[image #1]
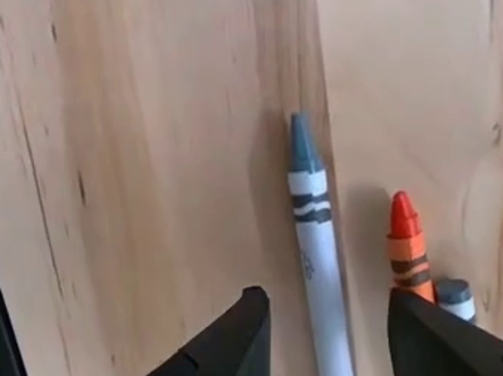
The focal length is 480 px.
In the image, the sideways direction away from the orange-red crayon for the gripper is left.
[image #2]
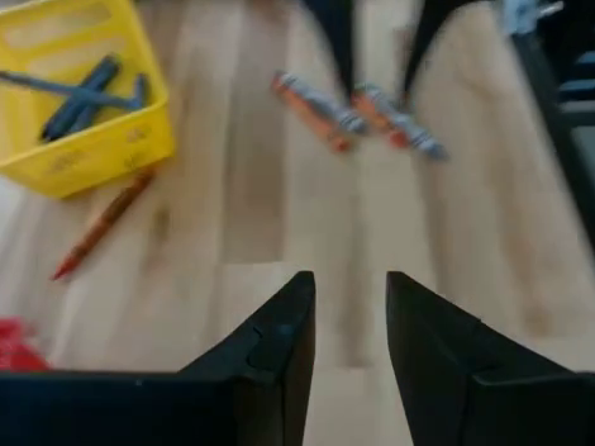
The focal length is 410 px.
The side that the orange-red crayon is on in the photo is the left.
